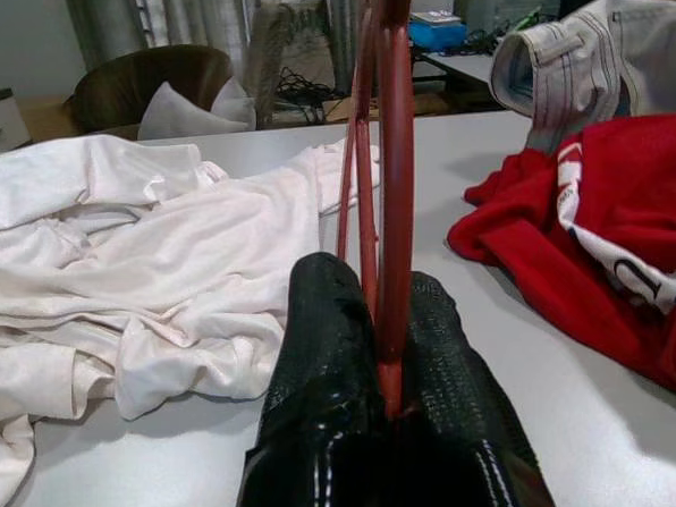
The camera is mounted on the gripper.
(1) Estimate how far from the lens the surface at x=204, y=206 is.
Solution: 440mm
(2) Camera distance of the surface at x=231, y=112?
Solution: 1367mm
(3) Give the depth of the surface at x=276, y=275 relative to the camera.
Solution: 373mm
(4) Guess how far the surface at x=575, y=94 is from the lens.
Solution: 427mm
(5) Quick one: the surface at x=221, y=192 nearer the lens than the surface at x=441, y=330? True or false?
Solution: False
(6) Depth of the surface at x=568, y=263 from the viewer?
Solution: 328mm
